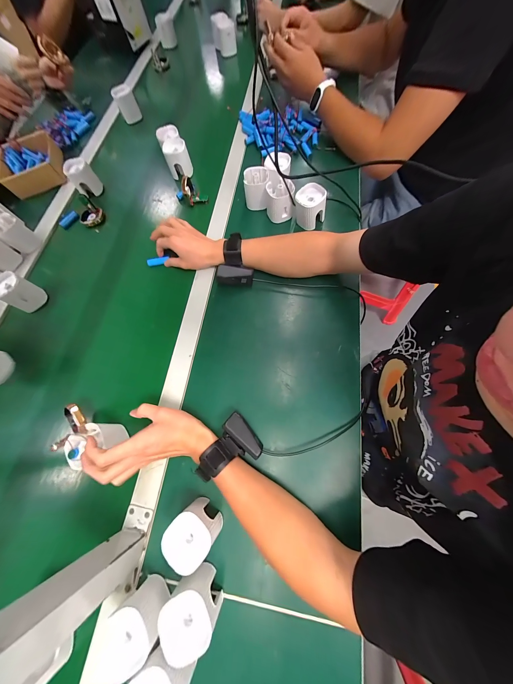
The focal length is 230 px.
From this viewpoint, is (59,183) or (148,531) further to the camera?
(59,183)

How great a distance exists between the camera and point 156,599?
0.918 feet

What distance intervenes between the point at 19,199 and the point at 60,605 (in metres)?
0.902

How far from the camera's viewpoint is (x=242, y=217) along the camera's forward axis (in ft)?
1.802

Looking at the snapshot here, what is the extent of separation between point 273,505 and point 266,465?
66 millimetres

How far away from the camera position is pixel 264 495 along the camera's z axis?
0.290 metres

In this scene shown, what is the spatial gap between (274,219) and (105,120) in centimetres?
74.2

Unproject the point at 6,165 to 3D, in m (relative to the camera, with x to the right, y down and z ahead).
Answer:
(-0.703, -0.497, 0.636)

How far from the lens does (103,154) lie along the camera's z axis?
0.963 meters

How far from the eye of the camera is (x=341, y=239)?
1.271 feet

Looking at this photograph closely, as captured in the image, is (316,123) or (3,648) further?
(316,123)

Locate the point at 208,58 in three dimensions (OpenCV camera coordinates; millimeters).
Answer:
(-254, -1495, 1195)

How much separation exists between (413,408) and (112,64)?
63.08 inches

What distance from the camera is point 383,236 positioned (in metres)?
0.307

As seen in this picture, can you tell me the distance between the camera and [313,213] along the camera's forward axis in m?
0.466

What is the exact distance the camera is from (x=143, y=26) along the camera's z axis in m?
0.911

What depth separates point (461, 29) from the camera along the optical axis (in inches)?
14.39

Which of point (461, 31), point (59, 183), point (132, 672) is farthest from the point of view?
point (59, 183)

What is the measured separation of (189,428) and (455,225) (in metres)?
0.400

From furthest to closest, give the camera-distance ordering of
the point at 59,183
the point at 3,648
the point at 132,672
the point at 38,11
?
the point at 38,11
the point at 59,183
the point at 132,672
the point at 3,648

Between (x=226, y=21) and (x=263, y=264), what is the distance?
101.7 cm

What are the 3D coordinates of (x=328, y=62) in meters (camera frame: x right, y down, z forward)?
(0.205, -0.793, 0.643)
